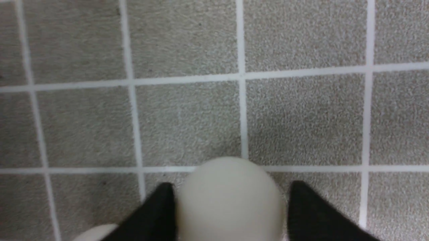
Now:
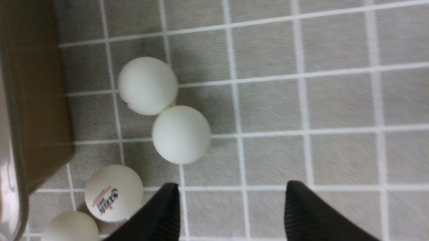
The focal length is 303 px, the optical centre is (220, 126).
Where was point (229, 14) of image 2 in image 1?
[246, 145]
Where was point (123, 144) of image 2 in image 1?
out of view
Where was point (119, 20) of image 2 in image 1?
[66, 139]
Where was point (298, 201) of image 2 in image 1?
on the gripper
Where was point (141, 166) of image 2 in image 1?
out of view
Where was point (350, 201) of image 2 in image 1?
out of view
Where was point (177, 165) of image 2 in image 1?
out of view
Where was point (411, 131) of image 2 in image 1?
out of view
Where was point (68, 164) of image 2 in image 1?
out of view
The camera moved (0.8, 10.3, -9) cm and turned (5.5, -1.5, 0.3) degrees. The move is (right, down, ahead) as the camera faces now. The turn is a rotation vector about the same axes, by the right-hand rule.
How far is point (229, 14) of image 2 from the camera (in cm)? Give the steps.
Same point in image 1: (246, 145)
Lens distortion: small
Without the rotation = (246, 145) rotated by (-5.5, 1.5, -0.3) degrees = (255, 174)
Disparity in y = 174 - 14 = 160 px
Pixels from centre = 174 - 126 = 48 px
Depth = (focal length * move down - pixels from centre * move ahead) / disparity = (303 * 10.3 - 48 * (-9)) / 160 = (3120.9 - (-432)) / 160 = 3552.9 / 160 = 22.2 cm
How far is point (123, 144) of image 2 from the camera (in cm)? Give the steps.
Same point in image 1: out of view, so can't triangulate
Estimated depth ≈ 24.7 cm
